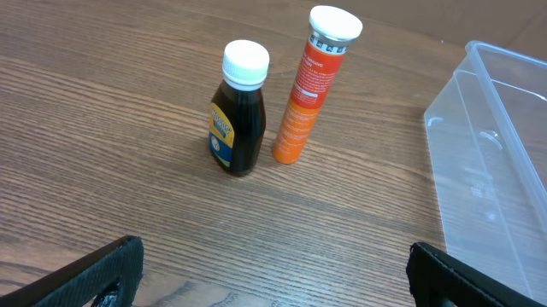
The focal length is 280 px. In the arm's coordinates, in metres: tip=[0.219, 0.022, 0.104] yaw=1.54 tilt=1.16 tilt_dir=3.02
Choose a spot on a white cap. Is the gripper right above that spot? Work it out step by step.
White cap: at (246, 65)
Spot straight below the gripper: below the picture
Gap right in the picture: about -0.016 m
Gap up in the picture: about 0.118 m
Picture right, in the arm's axes = (cos(yaw), sin(yaw)) = (cos(1.54), sin(1.54)) = (0.031, 1.000)
Picture up, in the arm's axes = (-sin(yaw), cos(yaw)) = (-1.000, 0.031)
Move = gap right * picture right + gap up * picture up = -0.016 * (0.031, 1.000) + 0.118 * (-1.000, 0.031) = (-0.118, -0.012) m
Goal = tip + move = (0.219, 0.022) + (-0.118, -0.012) = (0.101, 0.010) m
Distance to move = sqrt((-0.118)^2 + (-0.012)^2) = 0.119 m
Lined up (within 0.02 m)? 0.119 >= 0.02, so no
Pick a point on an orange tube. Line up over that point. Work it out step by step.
Orange tube: at (312, 85)
Spot straight below the gripper: below the picture
Gap right in the picture: about 0.033 m
Gap up in the picture: about 0.130 m
Picture right, in the arm's axes = (cos(yaw), sin(yaw)) = (cos(1.54), sin(1.54)) = (0.031, 1.000)
Picture up, in the arm's axes = (-sin(yaw), cos(yaw)) = (-1.000, 0.031)
Move = gap right * picture right + gap up * picture up = 0.033 * (0.031, 1.000) + 0.130 * (-1.000, 0.031) = (-0.129, 0.037) m
Goal = tip + move = (0.219, 0.022) + (-0.129, 0.037) = (0.090, 0.059) m
Distance to move = sqrt((-0.129)^2 + 0.037^2) = 0.134 m
Lined up already (within 0.02 m)? 0.134 >= 0.02, so no
